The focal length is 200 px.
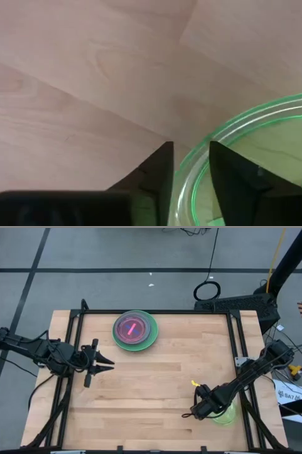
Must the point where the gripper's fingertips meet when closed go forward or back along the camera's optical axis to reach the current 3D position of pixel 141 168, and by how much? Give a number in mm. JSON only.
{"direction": "back", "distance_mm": 34}

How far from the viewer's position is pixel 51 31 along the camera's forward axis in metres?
0.109

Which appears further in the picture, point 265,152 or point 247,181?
point 265,152

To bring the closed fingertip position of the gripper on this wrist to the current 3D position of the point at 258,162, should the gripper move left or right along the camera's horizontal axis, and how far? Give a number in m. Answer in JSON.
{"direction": "right", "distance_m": 0.047}

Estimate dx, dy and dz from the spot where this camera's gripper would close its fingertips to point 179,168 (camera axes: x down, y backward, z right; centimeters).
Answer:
(1.7, -2.5, -0.2)

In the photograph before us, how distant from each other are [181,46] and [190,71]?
14mm

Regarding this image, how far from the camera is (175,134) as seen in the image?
4.96 inches

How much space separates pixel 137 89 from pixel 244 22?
0.212 ft

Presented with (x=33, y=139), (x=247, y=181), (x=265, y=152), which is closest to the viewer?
(x=247, y=181)

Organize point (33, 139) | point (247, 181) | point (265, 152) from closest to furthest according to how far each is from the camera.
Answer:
1. point (247, 181)
2. point (265, 152)
3. point (33, 139)

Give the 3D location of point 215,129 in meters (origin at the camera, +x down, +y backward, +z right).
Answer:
(0.010, -0.119, 0.039)

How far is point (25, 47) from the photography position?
0.376 feet

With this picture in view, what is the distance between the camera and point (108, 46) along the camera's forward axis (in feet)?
0.353

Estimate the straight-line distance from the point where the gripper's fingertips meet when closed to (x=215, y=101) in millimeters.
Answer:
31

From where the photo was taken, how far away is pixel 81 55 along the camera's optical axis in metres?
0.112

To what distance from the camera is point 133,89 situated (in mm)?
118

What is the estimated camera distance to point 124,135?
0.433ft

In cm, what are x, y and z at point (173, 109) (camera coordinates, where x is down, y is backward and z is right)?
(-0.2, -11.9, 1.3)

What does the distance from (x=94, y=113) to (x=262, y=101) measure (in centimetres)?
9.7

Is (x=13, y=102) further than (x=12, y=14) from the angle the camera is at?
Yes

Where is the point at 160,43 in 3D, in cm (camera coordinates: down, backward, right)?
(-3.5, -10.3, 0.5)

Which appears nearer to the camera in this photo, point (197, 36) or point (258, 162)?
point (197, 36)

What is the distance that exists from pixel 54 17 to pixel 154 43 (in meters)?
0.051

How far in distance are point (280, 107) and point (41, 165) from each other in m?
0.161

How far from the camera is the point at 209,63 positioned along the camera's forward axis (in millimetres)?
105

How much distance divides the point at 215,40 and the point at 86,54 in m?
0.067

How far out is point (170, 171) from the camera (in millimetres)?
85
